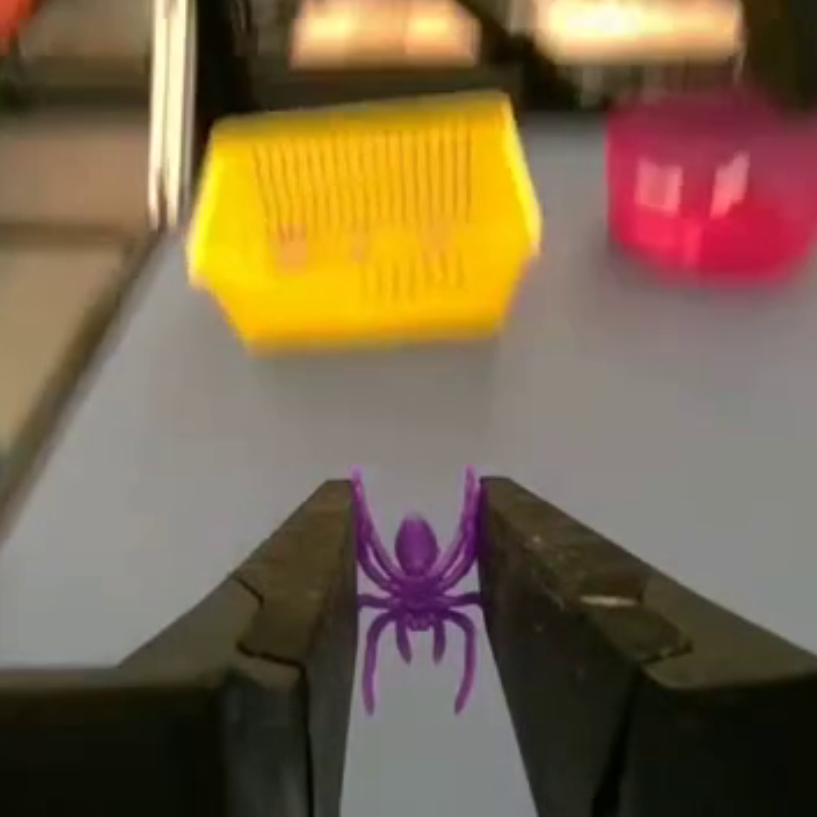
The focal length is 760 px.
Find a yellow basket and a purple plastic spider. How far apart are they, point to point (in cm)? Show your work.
Yellow basket: at (367, 217), depth ≈ 41.6 cm
Purple plastic spider: at (418, 576), depth ≈ 10.0 cm
Difference across the image ≈ 12.4 cm
Depth difference = 41.6 − 10.0 = 31.6 cm
Distance = √(difference across the image² + depth difference²) = √(12.4² + 31.6²) = 33.9 cm
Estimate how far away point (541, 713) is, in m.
0.079
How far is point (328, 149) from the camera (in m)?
0.398
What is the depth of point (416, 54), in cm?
53.5
